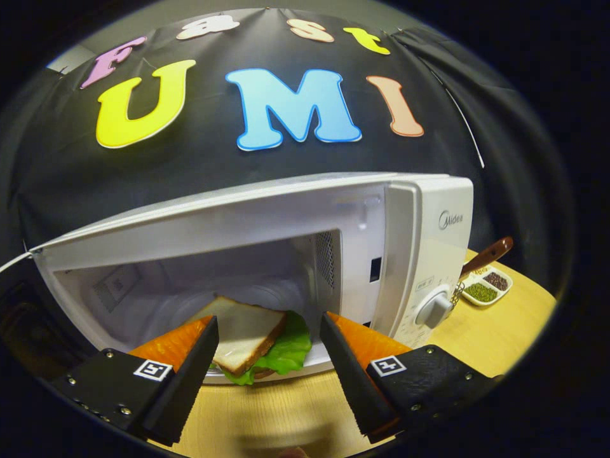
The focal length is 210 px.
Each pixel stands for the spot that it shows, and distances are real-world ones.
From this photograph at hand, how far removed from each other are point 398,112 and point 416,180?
62.4 cm

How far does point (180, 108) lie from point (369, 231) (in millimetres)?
523

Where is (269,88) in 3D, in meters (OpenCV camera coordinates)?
(-0.071, -0.417, 0.412)

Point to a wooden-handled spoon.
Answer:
[488,254]

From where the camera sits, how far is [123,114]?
0.977 ft

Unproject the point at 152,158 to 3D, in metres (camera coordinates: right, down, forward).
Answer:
(-0.352, -0.199, 0.360)

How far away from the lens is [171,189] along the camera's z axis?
0.389 m

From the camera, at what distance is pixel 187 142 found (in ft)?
1.252

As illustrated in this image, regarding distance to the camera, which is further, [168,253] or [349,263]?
[349,263]

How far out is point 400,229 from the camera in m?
0.123

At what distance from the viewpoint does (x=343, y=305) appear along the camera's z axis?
14.9 centimetres

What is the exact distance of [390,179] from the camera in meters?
0.123

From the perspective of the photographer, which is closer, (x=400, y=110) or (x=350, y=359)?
(x=350, y=359)

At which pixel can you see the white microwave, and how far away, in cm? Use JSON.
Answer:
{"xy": [424, 222], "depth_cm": 10.9}

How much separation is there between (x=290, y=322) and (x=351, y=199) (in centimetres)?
17.7

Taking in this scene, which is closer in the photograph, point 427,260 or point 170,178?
point 427,260

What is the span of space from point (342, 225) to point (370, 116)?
55.9 cm

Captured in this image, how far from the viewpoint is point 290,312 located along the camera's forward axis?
22.8 cm

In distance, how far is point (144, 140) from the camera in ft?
1.122
